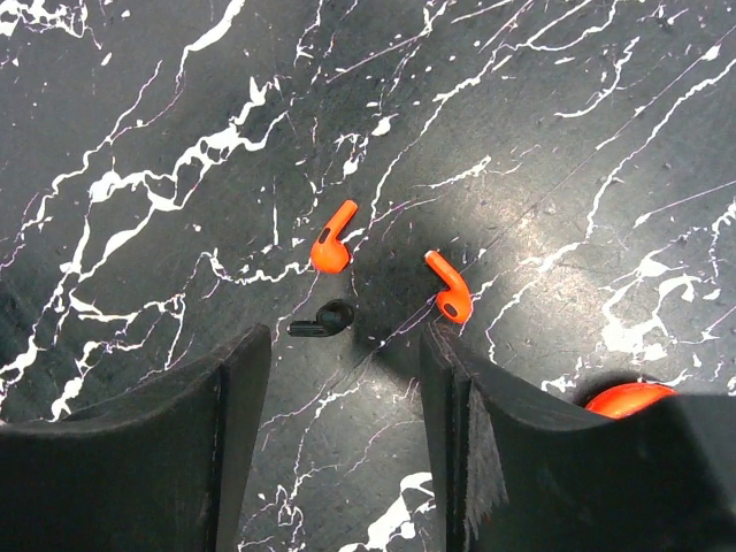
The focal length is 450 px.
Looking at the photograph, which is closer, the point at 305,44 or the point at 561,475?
the point at 561,475

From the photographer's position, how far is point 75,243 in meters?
0.24

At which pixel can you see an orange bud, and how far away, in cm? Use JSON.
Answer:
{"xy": [334, 244], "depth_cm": 19.5}

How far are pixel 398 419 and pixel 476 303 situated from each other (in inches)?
2.51

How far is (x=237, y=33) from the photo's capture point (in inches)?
8.24

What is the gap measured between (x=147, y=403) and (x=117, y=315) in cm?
18.0

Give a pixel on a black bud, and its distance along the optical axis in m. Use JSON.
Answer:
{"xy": [322, 323], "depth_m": 0.197}

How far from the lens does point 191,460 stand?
0.245 feet

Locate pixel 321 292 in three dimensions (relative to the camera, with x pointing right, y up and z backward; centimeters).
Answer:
(-2.2, -0.6, -21.0)

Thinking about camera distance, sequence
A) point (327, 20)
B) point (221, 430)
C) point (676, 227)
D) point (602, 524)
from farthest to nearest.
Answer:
point (327, 20) → point (676, 227) → point (221, 430) → point (602, 524)

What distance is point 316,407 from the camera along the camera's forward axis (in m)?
0.21

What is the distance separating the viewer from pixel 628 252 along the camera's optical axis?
0.591ft

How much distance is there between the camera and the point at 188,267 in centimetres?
22.4

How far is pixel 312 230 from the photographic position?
0.684ft

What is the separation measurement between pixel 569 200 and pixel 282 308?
0.14 m

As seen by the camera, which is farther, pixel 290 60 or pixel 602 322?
pixel 290 60

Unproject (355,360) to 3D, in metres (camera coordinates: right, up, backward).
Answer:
(-0.006, -0.037, -0.208)

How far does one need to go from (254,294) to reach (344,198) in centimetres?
6.3

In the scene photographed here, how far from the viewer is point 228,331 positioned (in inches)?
8.73
